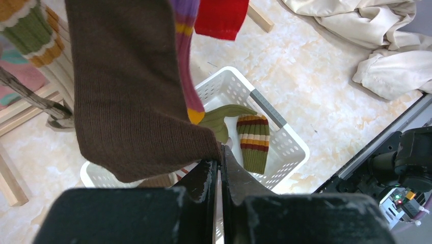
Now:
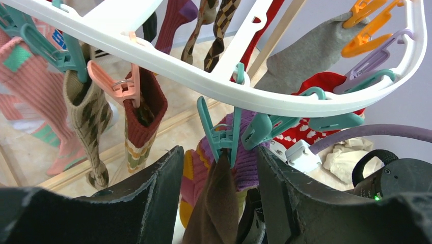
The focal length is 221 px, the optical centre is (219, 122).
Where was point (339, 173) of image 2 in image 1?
[376, 86]
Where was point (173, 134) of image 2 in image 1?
hidden
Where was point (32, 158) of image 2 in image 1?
out of view
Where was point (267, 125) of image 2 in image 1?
moved
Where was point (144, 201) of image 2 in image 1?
on the gripper
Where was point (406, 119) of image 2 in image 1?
out of view
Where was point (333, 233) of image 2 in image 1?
on the gripper
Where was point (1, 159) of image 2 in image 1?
out of view
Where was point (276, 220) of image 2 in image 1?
on the gripper
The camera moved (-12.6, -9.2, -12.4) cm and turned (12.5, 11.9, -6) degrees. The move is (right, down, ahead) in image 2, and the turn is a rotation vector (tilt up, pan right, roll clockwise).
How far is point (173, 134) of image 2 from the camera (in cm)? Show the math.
In image 1: hidden, so can't triangulate
Estimated depth ≈ 57.4 cm
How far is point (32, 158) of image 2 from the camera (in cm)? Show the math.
In image 1: out of view, so can't triangulate
Estimated depth ≈ 44.4 cm
